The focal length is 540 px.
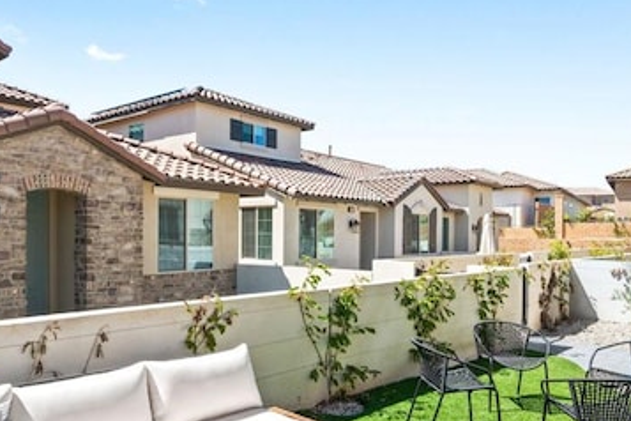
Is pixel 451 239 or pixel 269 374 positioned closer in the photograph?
pixel 269 374

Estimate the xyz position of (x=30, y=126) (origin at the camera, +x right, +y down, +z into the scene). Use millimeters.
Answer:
(-4691, -1379, 8632)

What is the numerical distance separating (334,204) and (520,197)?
26.9m

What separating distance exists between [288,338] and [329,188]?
1374cm

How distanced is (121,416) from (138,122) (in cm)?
1874

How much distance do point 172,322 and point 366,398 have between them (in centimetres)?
336

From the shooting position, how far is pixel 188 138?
1952 cm

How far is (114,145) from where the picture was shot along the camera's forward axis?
9.83 metres

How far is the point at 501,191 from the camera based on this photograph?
43.1 metres

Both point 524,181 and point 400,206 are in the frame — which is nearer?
point 400,206

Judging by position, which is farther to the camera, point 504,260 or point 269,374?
point 504,260

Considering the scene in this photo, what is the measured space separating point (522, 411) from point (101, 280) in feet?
23.5

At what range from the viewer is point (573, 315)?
1391 cm

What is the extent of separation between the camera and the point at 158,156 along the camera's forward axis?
501 inches

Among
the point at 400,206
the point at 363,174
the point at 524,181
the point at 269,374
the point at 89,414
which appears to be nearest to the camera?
the point at 89,414

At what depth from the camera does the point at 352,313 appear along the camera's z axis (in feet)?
24.7

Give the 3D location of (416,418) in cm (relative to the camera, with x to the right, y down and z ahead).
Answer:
(126, 266, 695)

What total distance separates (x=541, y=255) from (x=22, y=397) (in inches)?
778

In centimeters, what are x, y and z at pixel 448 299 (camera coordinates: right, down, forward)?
(219, 152, 935)

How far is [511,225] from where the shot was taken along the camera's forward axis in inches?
1627

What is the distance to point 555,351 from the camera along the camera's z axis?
10.7 metres

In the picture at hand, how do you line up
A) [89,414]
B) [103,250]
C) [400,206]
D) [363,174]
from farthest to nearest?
[363,174] → [400,206] → [103,250] → [89,414]

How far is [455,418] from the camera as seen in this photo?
698cm
